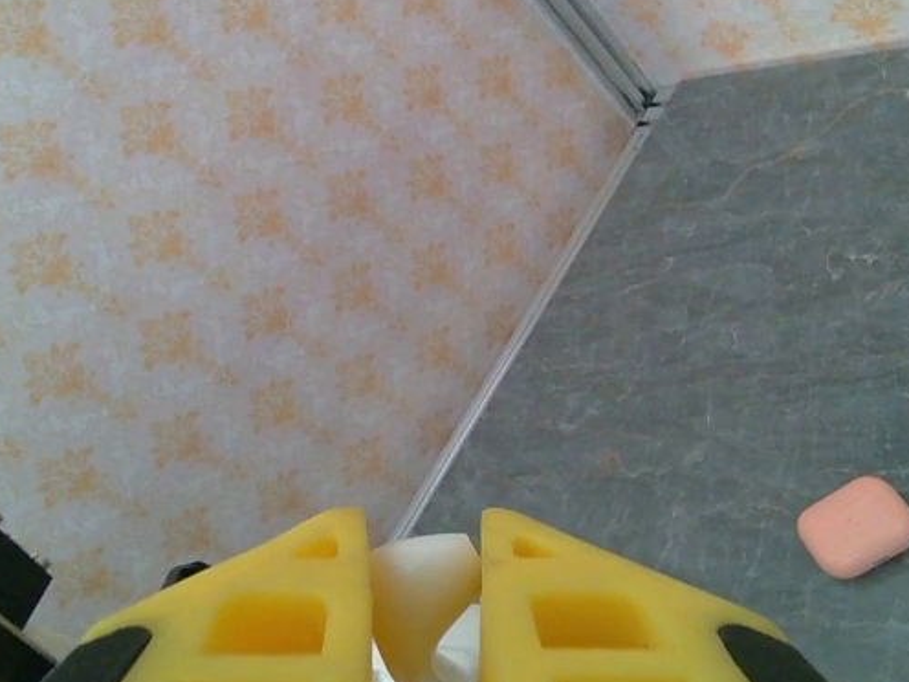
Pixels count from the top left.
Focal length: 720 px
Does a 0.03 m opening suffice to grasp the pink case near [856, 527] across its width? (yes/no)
No

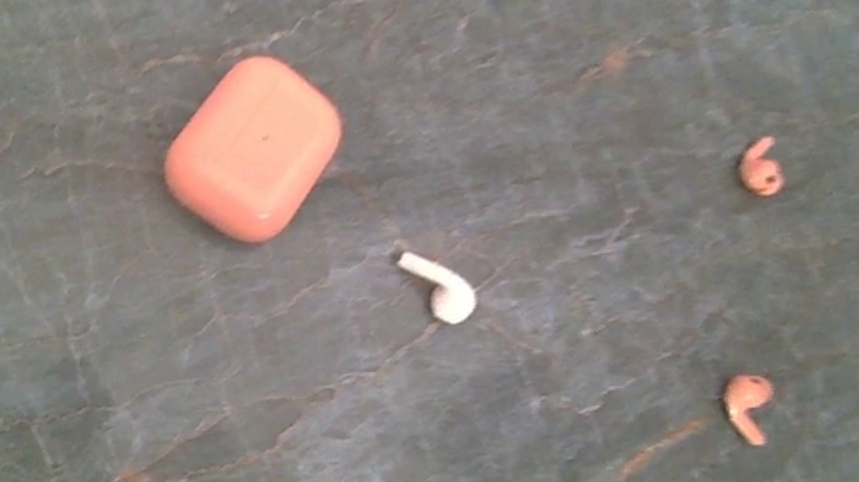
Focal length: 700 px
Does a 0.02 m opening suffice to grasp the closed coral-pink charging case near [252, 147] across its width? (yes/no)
No

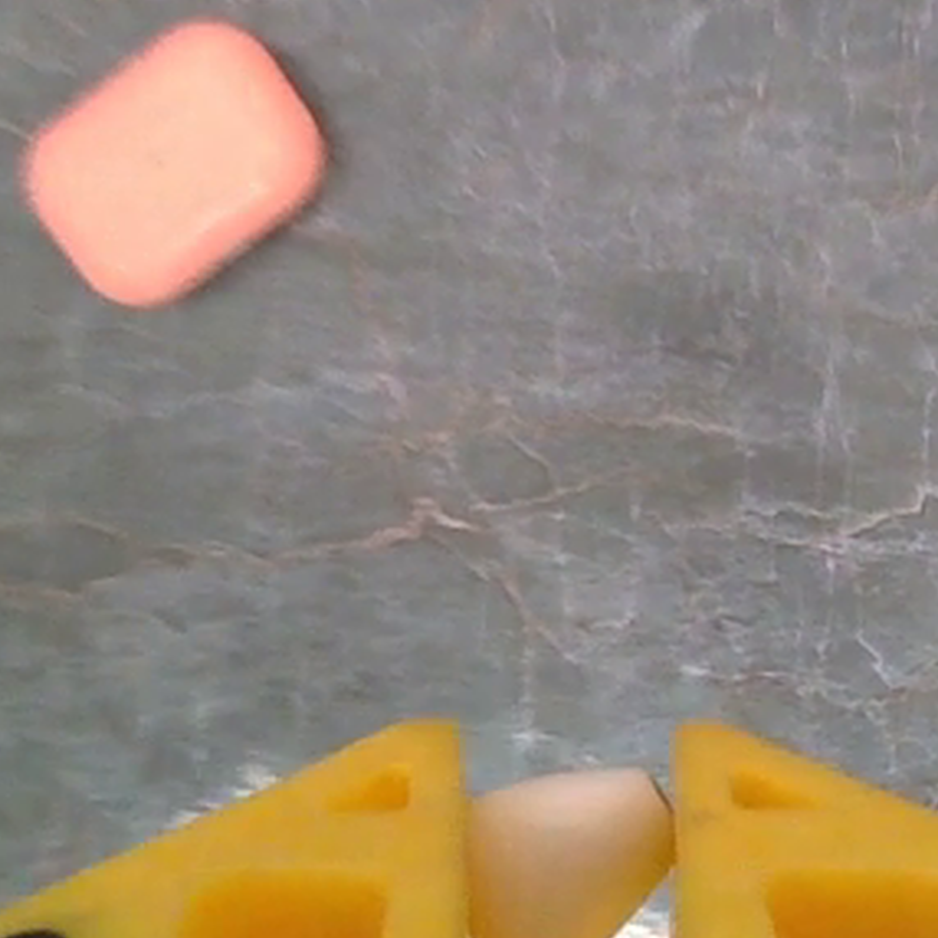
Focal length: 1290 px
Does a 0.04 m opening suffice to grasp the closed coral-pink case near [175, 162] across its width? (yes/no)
No

